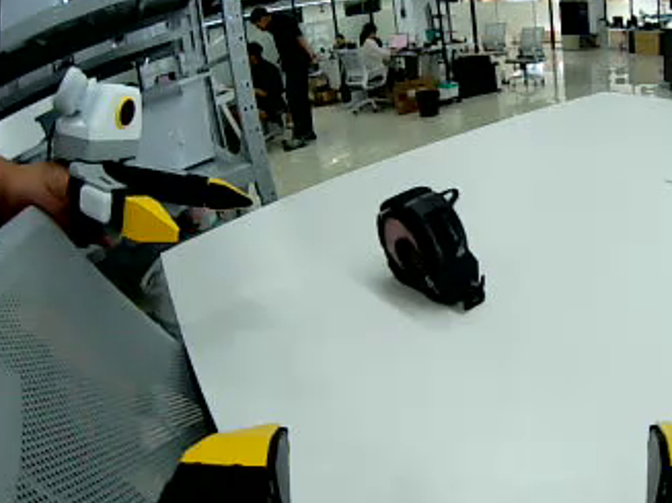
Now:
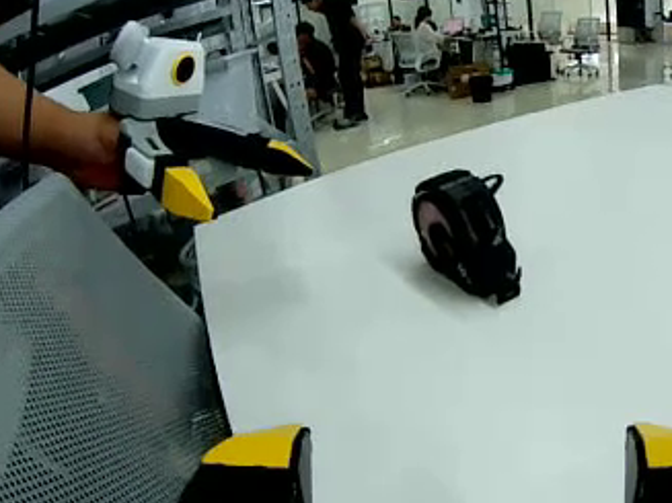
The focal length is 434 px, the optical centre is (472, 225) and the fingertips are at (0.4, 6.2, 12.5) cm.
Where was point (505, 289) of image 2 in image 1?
[470, 296]
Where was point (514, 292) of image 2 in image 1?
[480, 299]
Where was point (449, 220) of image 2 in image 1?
[415, 235]
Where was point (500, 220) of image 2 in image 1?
[462, 232]
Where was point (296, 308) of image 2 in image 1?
[272, 327]
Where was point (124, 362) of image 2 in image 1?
[112, 390]
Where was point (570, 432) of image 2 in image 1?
[546, 428]
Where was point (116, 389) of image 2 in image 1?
[107, 417]
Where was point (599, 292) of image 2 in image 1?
[560, 295]
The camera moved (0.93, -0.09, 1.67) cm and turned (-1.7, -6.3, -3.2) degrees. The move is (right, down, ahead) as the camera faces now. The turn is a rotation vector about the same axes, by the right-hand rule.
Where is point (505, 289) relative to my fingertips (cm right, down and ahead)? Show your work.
Same point in image 1: (470, 296)
Lens distortion: small
Without the rotation = (470, 296) rotated by (1.7, 6.3, 3.2) degrees = (514, 284)
Parallax in x = 514 - 505 = 9 px, too small to triangulate
Estimated depth ~ 32.2 cm
Right of the camera = (x - centre x) * depth / focal length = (505 - 472) * 32.2 / 434 = 2.4 cm
Down from the camera = (y - centre y) * depth / focal length = (289 - 225) * 32.2 / 434 = 4.7 cm
From the fingertips = (right, down, depth) - fingertips = (2.4, 4.7, 32.2) - (0.4, 6.2, 12.5) = (2.0, -1.5, 19.7) cm
Between the fingers? no
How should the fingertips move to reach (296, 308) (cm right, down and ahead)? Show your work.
Same point in image 1: (272, 327)
Lens distortion: too large to triangulate
Estimated depth ~ 34.0 cm
Right of the camera ~ -14.7 cm
Down from the camera ~ 7.1 cm
From the fingertips = (right, down, depth) - fingertips = (-14.7, 7.1, 34.0) - (0.4, 6.2, 12.5) = (-15.1, 0.9, 21.5) cm
Between the fingers? no
